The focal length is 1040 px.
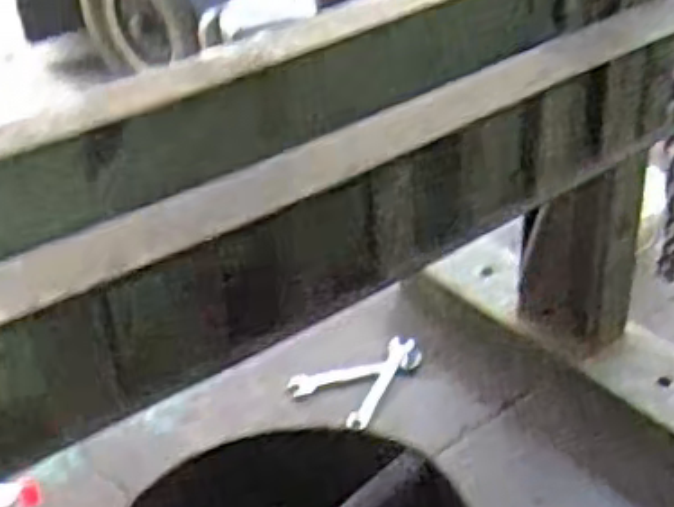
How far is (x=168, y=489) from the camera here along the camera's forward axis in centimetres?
91.7

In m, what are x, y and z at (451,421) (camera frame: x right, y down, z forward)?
(0.147, 0.216, 1.321)

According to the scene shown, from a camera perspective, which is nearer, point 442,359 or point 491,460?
point 491,460

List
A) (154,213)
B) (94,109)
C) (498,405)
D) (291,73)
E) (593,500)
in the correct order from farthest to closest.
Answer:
(498,405) → (593,500) → (291,73) → (94,109) → (154,213)

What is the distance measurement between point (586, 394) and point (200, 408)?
1.633 ft

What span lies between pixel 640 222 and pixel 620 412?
232 mm

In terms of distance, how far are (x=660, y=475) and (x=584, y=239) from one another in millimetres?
296

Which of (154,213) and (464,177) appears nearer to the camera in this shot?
(154,213)

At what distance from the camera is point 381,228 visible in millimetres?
871

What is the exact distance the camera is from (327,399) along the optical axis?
1376 millimetres

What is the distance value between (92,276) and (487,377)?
750 millimetres

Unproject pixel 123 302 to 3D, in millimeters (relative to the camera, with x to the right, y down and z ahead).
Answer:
(-159, 37, 789)

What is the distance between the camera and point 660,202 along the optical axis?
120.5 centimetres

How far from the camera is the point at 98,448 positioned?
1313 mm

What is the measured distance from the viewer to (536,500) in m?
1.17

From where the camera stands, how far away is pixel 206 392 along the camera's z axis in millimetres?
1372

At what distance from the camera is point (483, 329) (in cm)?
143.2

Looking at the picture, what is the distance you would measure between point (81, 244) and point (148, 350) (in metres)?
0.11

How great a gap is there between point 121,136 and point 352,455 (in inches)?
13.76

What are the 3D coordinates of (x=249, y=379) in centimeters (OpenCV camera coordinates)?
(-11.6, 16.8, 138.8)

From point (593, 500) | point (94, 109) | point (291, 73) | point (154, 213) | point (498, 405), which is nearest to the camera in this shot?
point (154, 213)

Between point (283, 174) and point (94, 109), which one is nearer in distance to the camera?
point (283, 174)

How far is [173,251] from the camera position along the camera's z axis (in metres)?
0.74
